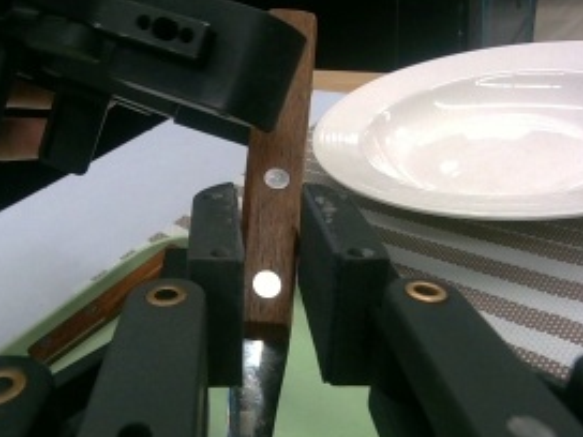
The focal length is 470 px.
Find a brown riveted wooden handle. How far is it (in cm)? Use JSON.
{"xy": [277, 144], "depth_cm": 10.4}
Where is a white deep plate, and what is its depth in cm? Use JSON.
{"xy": [530, 131], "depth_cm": 28.5}
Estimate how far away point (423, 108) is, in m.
0.33
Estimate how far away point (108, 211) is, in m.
0.36
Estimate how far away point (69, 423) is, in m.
0.07
